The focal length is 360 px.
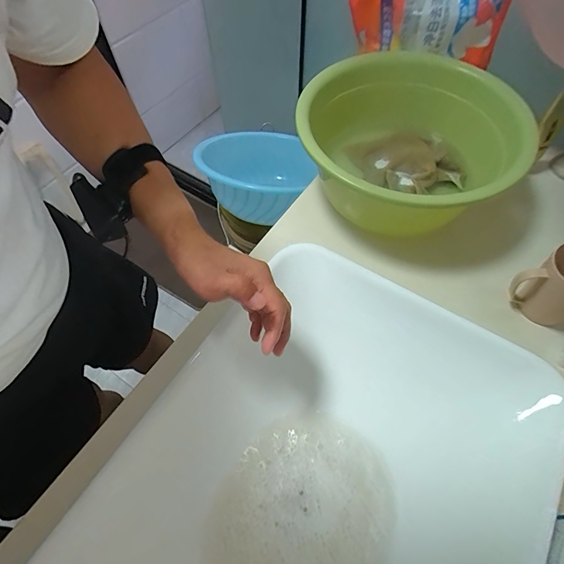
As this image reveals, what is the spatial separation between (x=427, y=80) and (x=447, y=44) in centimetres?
6.0

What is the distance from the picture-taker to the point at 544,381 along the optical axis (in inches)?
16.04

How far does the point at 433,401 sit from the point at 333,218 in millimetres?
322

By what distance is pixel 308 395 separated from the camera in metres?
0.500

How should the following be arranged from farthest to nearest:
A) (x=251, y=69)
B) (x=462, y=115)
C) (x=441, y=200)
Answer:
(x=251, y=69) > (x=462, y=115) > (x=441, y=200)

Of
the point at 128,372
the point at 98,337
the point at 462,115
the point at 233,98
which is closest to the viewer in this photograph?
the point at 462,115

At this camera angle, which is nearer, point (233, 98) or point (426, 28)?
point (426, 28)

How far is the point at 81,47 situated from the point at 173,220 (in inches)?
6.54

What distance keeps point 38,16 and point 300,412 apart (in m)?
0.480

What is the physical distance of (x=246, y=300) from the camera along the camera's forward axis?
32.8 centimetres

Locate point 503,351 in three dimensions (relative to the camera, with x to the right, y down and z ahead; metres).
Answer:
(0.265, 0.083, 0.424)

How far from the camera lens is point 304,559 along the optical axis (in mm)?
410

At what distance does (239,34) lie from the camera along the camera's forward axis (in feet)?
3.002

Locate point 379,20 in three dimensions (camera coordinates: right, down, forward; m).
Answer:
(0.166, -0.444, 0.604)

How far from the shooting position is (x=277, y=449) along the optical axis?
18.28 inches

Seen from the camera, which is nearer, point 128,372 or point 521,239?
point 521,239

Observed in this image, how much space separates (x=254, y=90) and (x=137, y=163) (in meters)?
0.755

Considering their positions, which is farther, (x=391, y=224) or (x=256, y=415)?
(x=391, y=224)

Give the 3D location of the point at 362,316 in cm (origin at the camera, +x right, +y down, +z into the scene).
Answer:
(11.3, 4.8, 50.1)

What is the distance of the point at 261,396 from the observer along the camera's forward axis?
482mm

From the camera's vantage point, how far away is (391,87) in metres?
0.683

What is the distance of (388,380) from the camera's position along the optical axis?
49.3 cm

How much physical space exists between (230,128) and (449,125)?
27.36 inches
